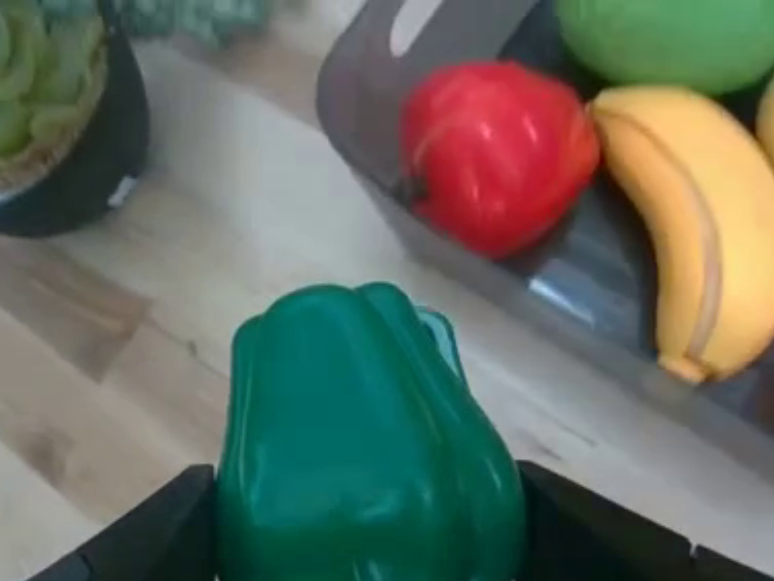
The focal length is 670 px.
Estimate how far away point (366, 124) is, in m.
0.19
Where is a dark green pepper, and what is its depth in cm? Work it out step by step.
Pixel: (368, 489)
Edge pixels: (219, 485), (519, 473)
Apparent span = sqrt((519 - 219)**2 + (485 - 473)**2) = 300 px
Actual span ~ 4.1 cm
Depth = focal length * actual span / apparent span = 670 * 4.1 / 300 = 9.2 cm
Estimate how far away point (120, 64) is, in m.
0.23
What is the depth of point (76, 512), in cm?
26.0
